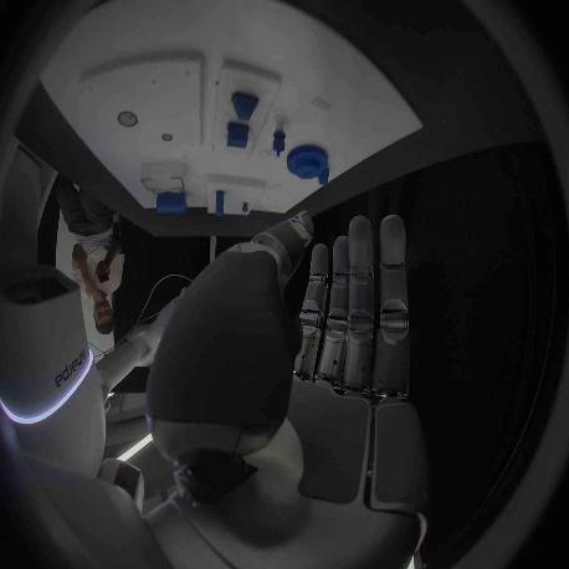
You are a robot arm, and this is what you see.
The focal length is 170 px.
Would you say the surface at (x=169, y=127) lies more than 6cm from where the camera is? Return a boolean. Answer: true
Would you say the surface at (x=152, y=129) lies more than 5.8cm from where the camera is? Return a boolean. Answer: true
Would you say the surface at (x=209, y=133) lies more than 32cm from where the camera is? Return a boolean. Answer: false
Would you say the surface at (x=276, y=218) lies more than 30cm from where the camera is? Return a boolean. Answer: true
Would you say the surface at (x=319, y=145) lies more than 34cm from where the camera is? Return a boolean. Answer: false
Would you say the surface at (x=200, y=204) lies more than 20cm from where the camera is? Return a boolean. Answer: true
